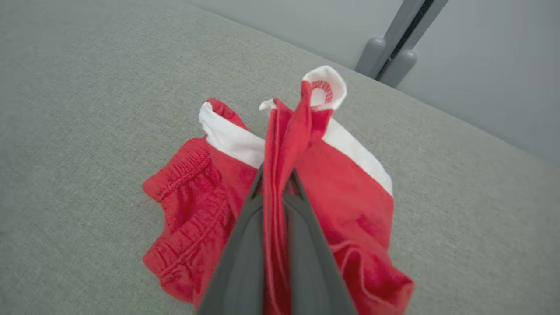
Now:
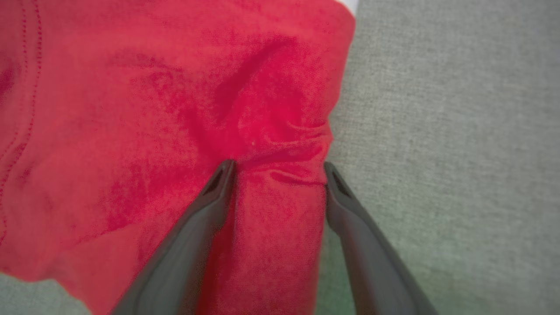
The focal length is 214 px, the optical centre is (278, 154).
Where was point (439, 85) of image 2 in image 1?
[411, 233]
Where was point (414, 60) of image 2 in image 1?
[400, 214]
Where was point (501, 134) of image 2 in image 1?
[439, 272]
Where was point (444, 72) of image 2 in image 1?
[415, 226]
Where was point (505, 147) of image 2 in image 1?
[440, 281]
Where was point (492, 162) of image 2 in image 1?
[432, 289]
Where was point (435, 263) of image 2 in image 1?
out of view
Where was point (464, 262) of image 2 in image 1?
out of view
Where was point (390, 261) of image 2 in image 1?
on the gripper
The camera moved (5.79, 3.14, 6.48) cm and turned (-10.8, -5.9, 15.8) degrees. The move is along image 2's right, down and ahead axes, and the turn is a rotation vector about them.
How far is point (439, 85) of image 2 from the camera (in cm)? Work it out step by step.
Match in image 1: (411, 233)
Lens distortion: small
Corrected for the turn = (411, 233) rotated by (10.8, 5.9, -15.8) degrees = (450, 151)
Parallax in y = 151 - 85 = 66 px
Pixels from centre = 151 - 154 = -3 px
Depth = (focal length * move down - pixels from centre * move ahead) / parallax = (214 * 3.14 - (-3) * 6.48) / 66 = (671.96 - (-19.44)) / 66 = 691.4 / 66 = 10.5 cm
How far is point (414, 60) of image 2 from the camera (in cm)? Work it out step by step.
Match in image 1: (400, 214)
Lens distortion: small
Corrected for the turn = (400, 214) rotated by (10.8, 5.9, -15.8) degrees = (435, 135)
Parallax in y = 135 - 60 = 75 px
Pixels from centre = 135 - 154 = -19 px
Depth = (focal length * move down - pixels from centre * move ahead) / parallax = (214 * 3.14 - (-19) * 6.48) / 75 = (671.96 - (-123.12)) / 75 = 795.08 / 75 = 10.6 cm
